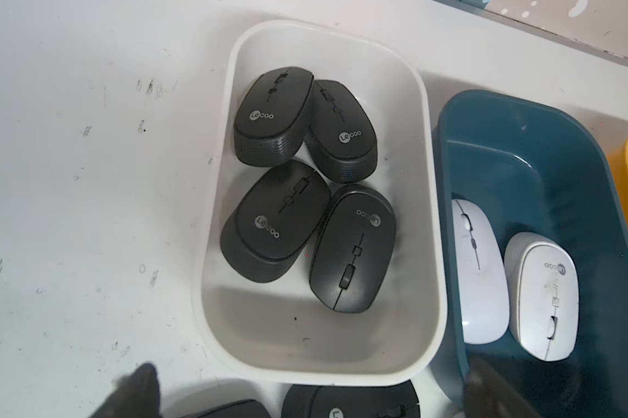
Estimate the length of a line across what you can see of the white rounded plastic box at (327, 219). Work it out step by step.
Real size: about 24.9 cm
Endpoints: (311, 383), (347, 34)
Size in the image = sqrt((347 - 311)^2 + (383 - 34)^2) = 351 px
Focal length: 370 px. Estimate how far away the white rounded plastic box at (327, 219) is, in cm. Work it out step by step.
Depth = focal length * real size / size in the image = 370 * 24.9 / 351 = 26.2 cm
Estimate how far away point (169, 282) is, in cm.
27.1
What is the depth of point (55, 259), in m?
0.260
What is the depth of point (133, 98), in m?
0.320
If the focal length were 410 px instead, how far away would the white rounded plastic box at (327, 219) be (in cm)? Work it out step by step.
Depth = focal length * real size / size in the image = 410 * 24.9 / 351 = 29.1 cm
